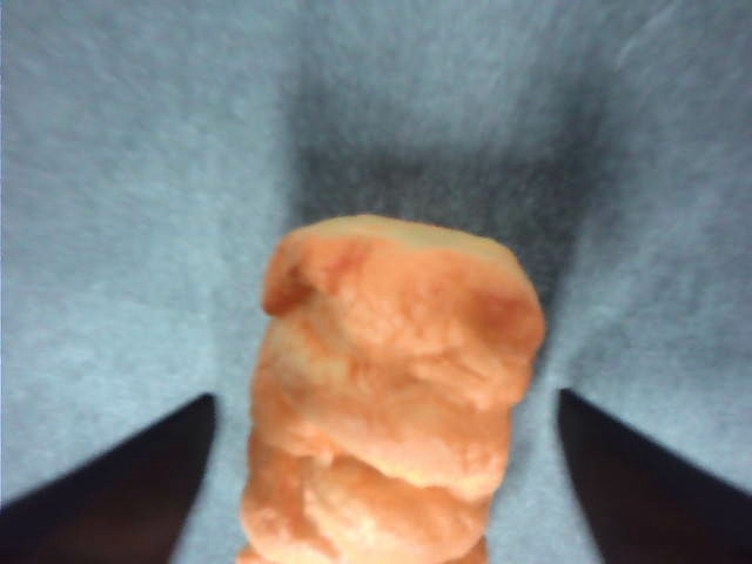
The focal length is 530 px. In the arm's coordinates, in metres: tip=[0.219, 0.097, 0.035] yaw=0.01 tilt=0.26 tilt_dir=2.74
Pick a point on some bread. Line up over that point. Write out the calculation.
Bread: at (394, 411)
Where the gripper would land: (389, 407)
Gap right in the image ≈ 0.008 m
Gap up in the image ≈ 0.017 m
Image right, in the arm's axes = (cos(yaw), sin(yaw)) = (cos(0.01), sin(0.01)) = (1.000, 0.010)
Image up, in the arm's axes = (-sin(yaw), cos(yaw)) = (-0.010, 1.000)
Move = gap right × image right + gap up × image up = 0.008 × (1.000, 0.010) + 0.017 × (-0.010, 1.000) = (0.008, 0.017) m
Goal = tip + move = (0.219, 0.097) + (0.008, 0.017) = (0.227, 0.114) m
Distance to move = √(0.008² + 0.017²) = 0.019 m
Lined up before the move (within 0.02 m)? 0.019 < 0.02, so yes
